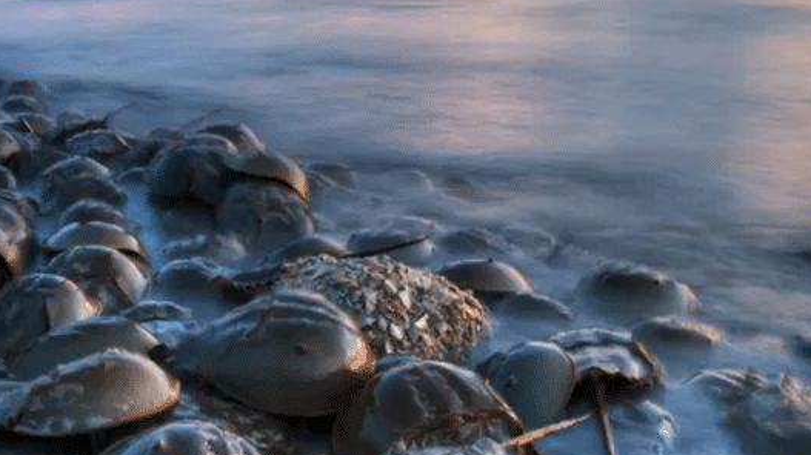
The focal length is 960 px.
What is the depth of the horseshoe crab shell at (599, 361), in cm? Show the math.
Endpoints: (553, 337), (658, 378)
Actual size ~ 36.2 cm
Size in the image = sqrt((658 - 553)**2 + (378 - 337)**2) = 113 px
Depth = focal length * actual size / size in the image = 960 * 36.2 / 113 = 307.5 cm
